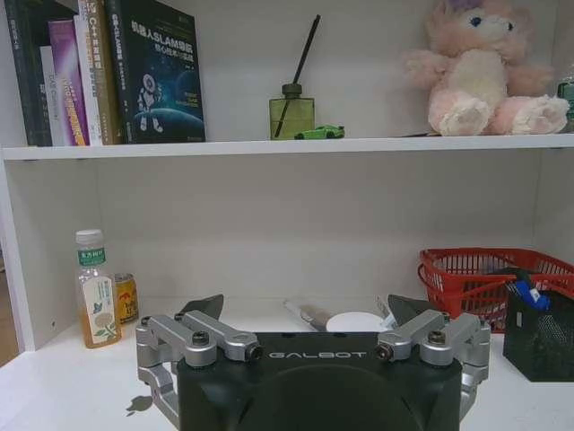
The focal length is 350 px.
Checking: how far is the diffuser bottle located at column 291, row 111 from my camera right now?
Estimated at 70.0 cm.
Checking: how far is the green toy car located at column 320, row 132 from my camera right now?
Estimated at 52.2 cm.
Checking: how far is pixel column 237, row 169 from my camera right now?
Estimated at 76.9 cm.
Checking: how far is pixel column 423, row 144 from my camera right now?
Estimated at 50.7 cm.
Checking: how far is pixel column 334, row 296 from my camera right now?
Estimated at 80.6 cm.
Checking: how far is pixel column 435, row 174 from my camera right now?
Estimated at 74.6 cm.
